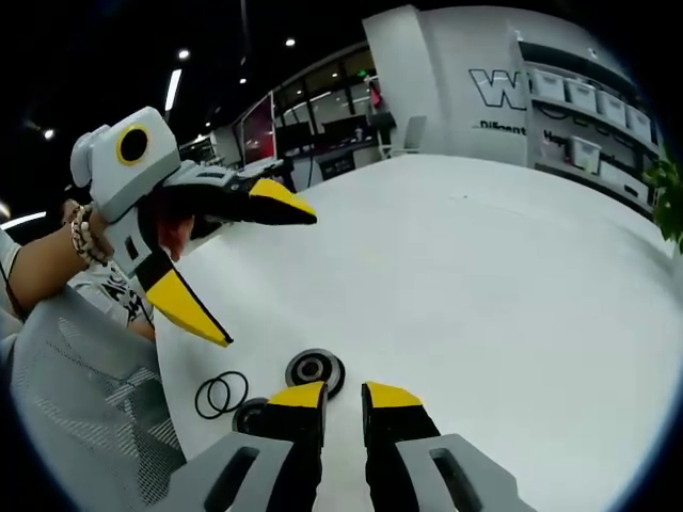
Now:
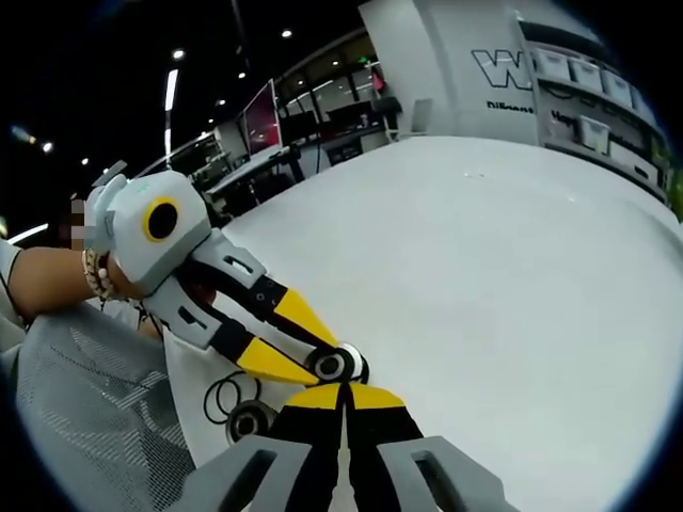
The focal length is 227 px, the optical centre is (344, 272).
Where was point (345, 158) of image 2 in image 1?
[337, 172]
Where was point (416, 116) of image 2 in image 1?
[409, 133]
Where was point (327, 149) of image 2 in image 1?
[320, 162]
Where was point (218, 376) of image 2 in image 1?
[209, 375]
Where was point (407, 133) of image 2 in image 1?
[399, 150]
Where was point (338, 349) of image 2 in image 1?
[320, 355]
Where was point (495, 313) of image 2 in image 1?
[463, 328]
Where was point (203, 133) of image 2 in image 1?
[199, 136]
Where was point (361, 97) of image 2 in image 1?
[357, 111]
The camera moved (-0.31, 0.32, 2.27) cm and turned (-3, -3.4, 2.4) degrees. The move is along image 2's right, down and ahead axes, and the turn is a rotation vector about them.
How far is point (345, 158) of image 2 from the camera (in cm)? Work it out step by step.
Same point in image 1: (337, 172)
Lens distortion: too large to triangulate
Estimated depth ~ 200.8 cm
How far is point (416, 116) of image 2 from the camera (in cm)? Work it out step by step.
Same point in image 1: (409, 133)
Lens distortion: too large to triangulate
Estimated depth ~ 177.0 cm
